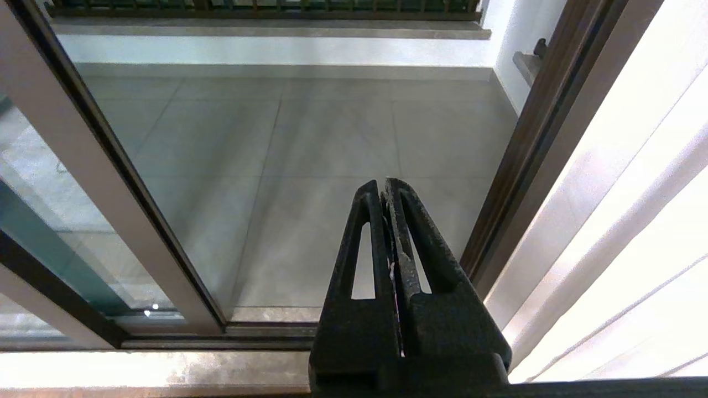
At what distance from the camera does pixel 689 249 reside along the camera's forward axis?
0.34m

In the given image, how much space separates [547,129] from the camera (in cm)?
49.2

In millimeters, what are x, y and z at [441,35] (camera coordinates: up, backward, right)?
(841, -1807, 435)

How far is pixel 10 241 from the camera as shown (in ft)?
2.27

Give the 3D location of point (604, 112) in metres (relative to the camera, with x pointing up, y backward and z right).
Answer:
(0.103, -0.414, 0.293)

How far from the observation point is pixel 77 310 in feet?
2.81

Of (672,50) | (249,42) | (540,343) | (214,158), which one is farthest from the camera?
(249,42)

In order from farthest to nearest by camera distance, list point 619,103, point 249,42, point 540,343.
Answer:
point 249,42 → point 540,343 → point 619,103

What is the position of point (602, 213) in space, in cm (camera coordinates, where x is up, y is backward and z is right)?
(-1.6, -43.0, 30.1)

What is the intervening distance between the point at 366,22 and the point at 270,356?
1.59 m

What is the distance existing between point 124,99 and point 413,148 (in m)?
1.46

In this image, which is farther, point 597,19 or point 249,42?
point 249,42

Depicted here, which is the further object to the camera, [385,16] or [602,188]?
[385,16]

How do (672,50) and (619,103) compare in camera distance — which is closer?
(672,50)

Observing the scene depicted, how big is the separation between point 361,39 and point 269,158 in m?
0.81

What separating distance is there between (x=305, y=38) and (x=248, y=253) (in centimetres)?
116.7

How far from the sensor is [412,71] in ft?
6.37

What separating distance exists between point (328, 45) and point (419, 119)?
0.62 metres

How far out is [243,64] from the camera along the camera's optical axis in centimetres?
190.8

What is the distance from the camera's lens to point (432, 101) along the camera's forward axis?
1802mm

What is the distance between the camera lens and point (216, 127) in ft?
5.40

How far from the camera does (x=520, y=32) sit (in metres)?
1.69

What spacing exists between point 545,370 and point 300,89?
5.385 feet
